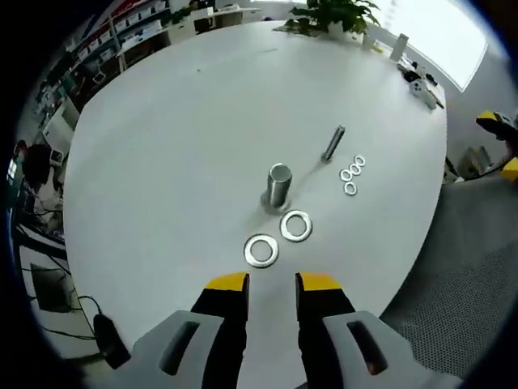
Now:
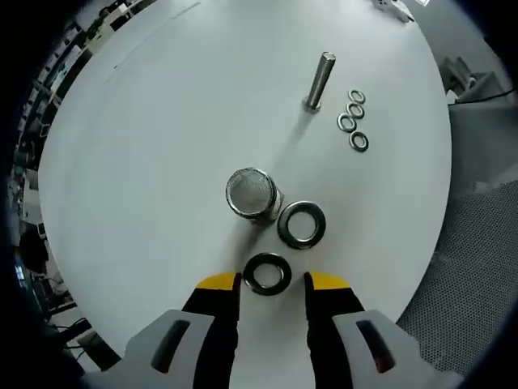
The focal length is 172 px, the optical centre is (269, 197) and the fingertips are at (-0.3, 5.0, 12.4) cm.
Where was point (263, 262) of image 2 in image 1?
[261, 240]
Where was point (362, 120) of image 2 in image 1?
[357, 177]
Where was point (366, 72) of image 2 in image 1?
[377, 144]
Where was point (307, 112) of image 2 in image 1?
[321, 161]
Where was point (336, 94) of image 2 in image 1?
[345, 156]
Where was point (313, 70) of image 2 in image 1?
[332, 135]
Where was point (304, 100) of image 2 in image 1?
[322, 154]
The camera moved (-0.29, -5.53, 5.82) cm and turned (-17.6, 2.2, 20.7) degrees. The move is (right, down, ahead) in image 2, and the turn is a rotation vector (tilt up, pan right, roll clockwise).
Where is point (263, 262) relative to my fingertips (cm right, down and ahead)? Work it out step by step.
In image 1: (261, 240)
Lens distortion: small
Without the rotation = (261, 240) rotated by (17.6, -2.2, -20.7) degrees = (261, 189)
Shift in y = 189 - 262 = -73 px
Pixels from centre = 189 - 197 = -8 px
Depth = (focal length * move down - pixels from centre * move ahead) / shift = (172 * (-5.53) - (-8) * 5.82) / (-73) = (-951.16 - (-46.56)) / (-73) = -904.6 / (-73) = 12.4 cm
Right of the camera ~ -0.4 cm
Down from the camera ~ 4.9 cm
From the fingertips = (right, down, depth) - fingertips = (-0.4, 4.9, 12.4) - (-0.3, 5.0, 12.4) = (-0.1, -0.1, 0.0) cm
Is that point where the fingertips would close? yes
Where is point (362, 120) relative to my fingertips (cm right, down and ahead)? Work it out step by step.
In image 1: (357, 177)
Lens distortion: too large to triangulate
Depth by eye ~ 13.0 cm
Right of the camera ~ 8.5 cm
Down from the camera ~ -7.2 cm
From the fingertips = (right, down, depth) - fingertips = (8.5, -7.2, 13.0) - (-0.3, 5.0, 12.4) = (8.8, -12.2, 0.6) cm
Is that point where the fingertips would close? no
